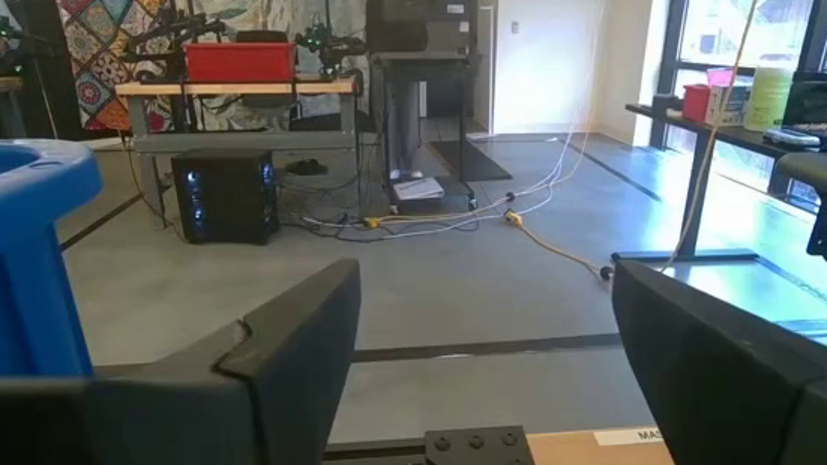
Looking at the gripper, is the bin near column 29, row 179 off to its left or its right?
left
Tell me how much farther the gripper must advance to line up with the bin near column 29, row 179. In cm, please. Round it. Number only.
6
